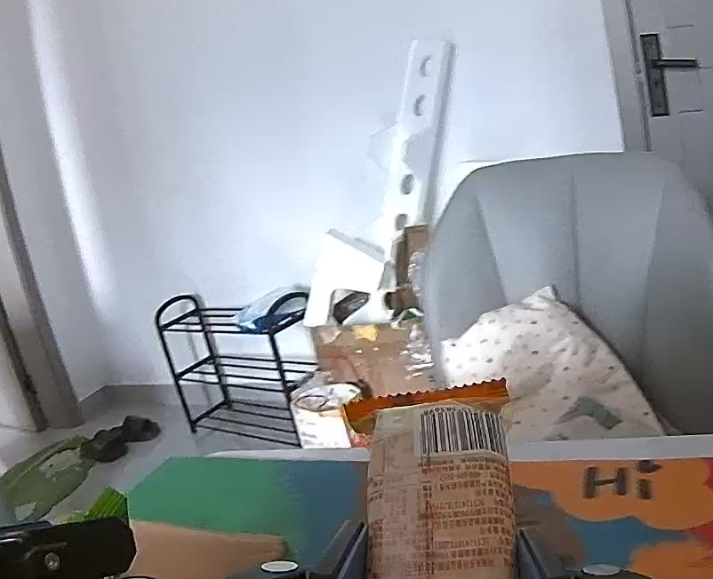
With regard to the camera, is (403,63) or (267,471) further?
(403,63)

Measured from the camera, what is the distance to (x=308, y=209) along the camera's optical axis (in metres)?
2.227

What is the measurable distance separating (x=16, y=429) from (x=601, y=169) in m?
3.028

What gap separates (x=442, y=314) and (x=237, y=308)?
155.7cm

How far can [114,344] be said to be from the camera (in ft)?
9.454

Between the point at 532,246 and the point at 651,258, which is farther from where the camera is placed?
the point at 532,246

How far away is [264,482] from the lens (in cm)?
55.5

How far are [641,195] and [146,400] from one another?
7.932 feet

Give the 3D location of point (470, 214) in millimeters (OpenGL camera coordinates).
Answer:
(182, 123, -1063)

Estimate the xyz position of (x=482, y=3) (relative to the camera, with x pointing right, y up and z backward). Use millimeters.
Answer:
(337, 843, -1784)

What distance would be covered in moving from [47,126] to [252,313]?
147.2 cm

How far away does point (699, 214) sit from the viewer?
866 millimetres

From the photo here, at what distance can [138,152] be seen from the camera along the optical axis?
8.142ft

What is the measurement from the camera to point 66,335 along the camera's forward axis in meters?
2.839

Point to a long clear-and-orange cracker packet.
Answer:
(440, 532)

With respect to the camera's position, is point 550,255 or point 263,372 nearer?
point 550,255

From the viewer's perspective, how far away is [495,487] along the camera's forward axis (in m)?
0.133

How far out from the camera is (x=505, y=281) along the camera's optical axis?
3.448ft
